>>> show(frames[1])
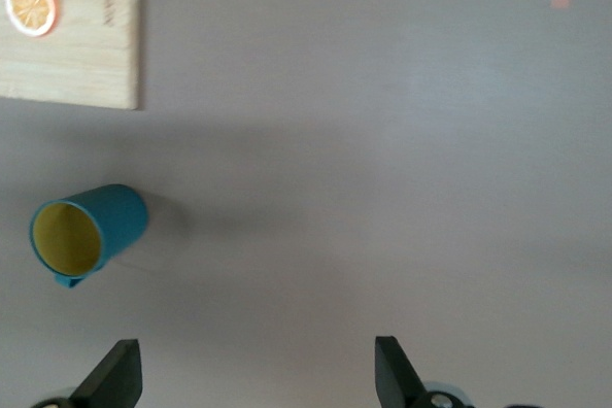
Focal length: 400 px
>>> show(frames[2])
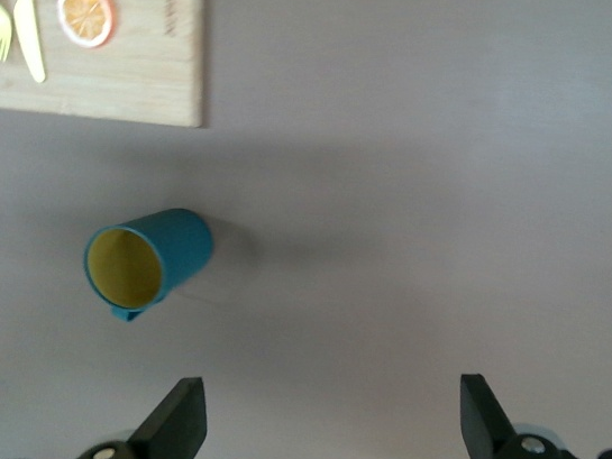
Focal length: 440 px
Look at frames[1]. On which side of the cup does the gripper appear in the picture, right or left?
right

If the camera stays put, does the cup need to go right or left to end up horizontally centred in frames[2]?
right

